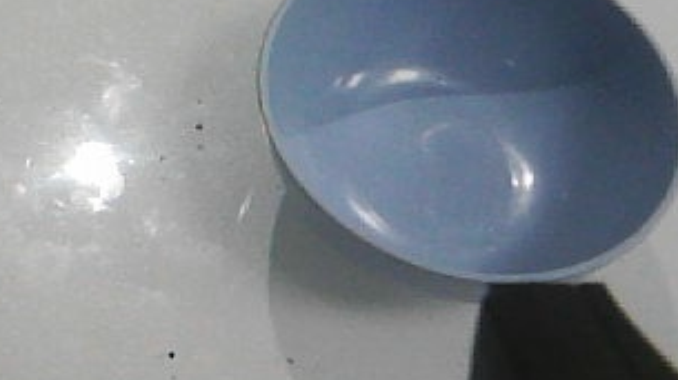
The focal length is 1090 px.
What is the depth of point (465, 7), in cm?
39.5
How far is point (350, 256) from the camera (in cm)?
37.1
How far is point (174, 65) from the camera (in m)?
0.41
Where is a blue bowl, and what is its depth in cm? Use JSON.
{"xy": [465, 103], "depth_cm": 40.2}
